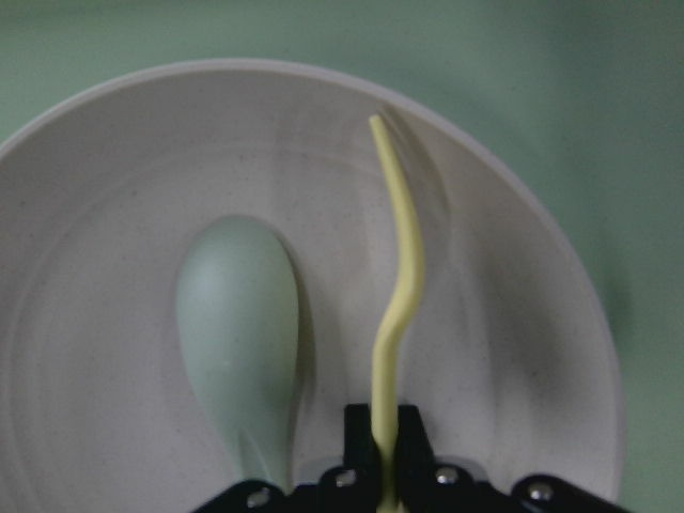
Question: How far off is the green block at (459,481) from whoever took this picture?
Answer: I can't see the green block here.

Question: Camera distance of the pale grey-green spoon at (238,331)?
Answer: Around 13.2 centimeters.

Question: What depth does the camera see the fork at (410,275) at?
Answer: Around 14.5 centimeters.

